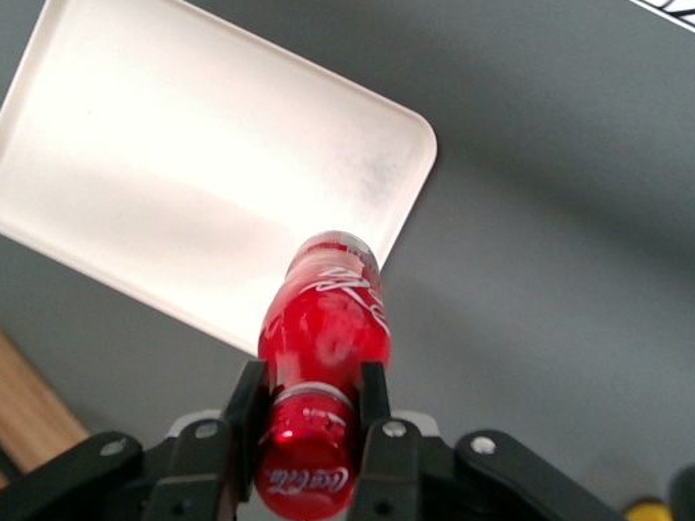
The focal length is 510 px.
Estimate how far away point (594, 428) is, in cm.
49.8
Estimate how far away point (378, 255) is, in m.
0.48
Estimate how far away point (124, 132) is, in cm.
47.7
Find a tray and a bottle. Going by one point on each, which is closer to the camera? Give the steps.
Tray: at (168, 153), depth ≈ 47.8 cm
Bottle: at (324, 327), depth ≈ 16.9 cm
Compare the depths: 16.9 < 47.8
Answer: bottle
